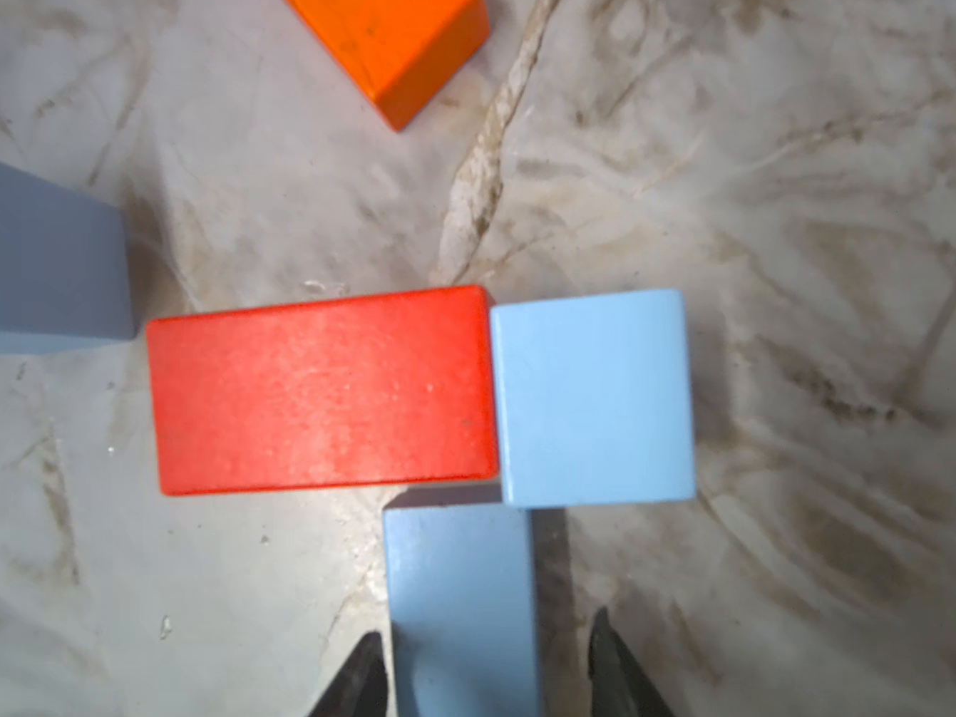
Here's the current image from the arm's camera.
From which side of the photo should a sideways-moving cover start so that the orange bar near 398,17 stays visible longer than the blue cube near 593,361, left or right?
1) right
2) left
Answer: 1)
Reading across the image the way English is read, which one comes later, the blue cube near 593,361 or the orange bar?
1) the orange bar
2) the blue cube
Answer: 2)
